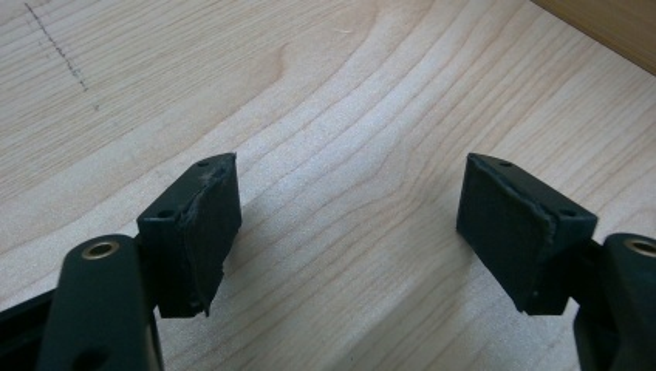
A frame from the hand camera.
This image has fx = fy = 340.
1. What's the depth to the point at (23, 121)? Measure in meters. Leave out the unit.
0.118
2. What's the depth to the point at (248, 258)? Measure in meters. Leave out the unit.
0.099
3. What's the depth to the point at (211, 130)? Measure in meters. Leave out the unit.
0.118
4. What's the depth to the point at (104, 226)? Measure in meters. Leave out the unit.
0.102
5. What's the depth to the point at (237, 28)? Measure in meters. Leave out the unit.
0.140
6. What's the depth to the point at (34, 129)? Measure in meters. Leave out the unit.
0.117
